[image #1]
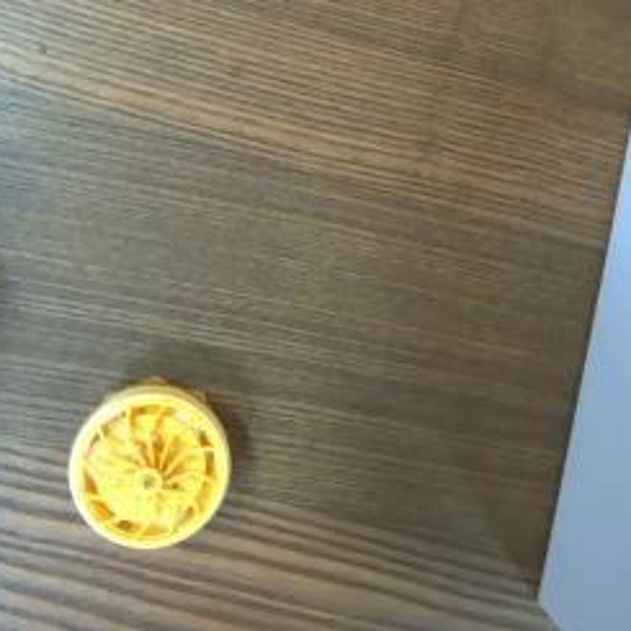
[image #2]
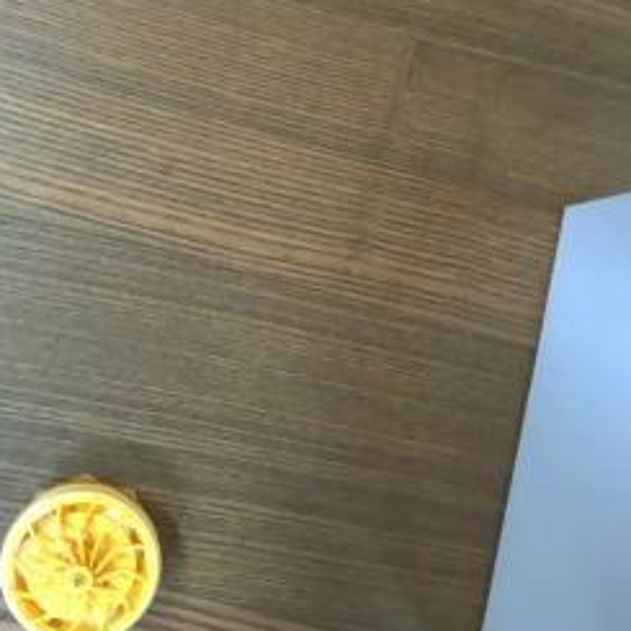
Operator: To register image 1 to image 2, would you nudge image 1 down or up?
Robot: Down.
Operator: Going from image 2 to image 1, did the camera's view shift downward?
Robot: Yes.
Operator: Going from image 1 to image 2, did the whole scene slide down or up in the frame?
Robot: Down.
